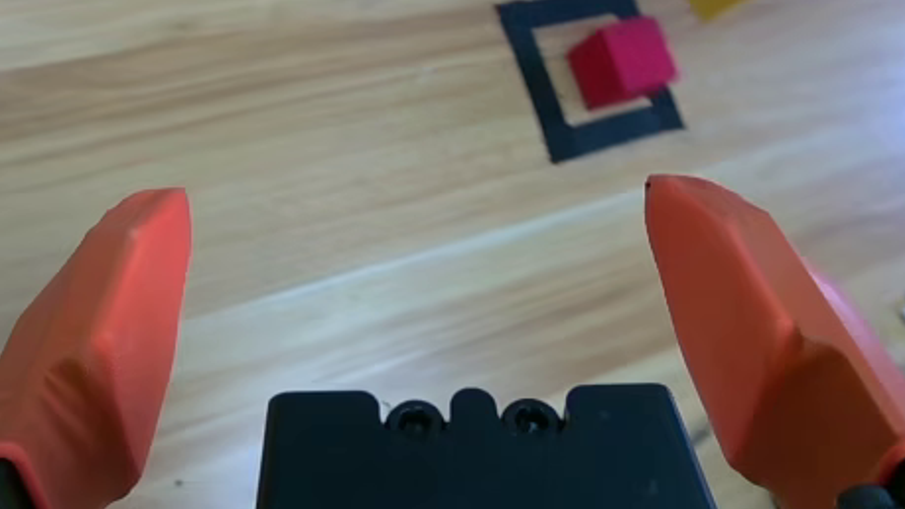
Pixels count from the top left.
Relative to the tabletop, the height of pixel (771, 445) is 30 centimetres.
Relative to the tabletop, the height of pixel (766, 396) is 30 centimetres.
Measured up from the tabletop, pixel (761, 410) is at 30 centimetres.
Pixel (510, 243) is 0 centimetres above the tabletop.
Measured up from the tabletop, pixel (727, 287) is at 29 centimetres.
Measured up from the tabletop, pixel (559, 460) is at 31 centimetres.
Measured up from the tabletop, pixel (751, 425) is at 29 centimetres.
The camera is 38 centimetres above the tabletop.
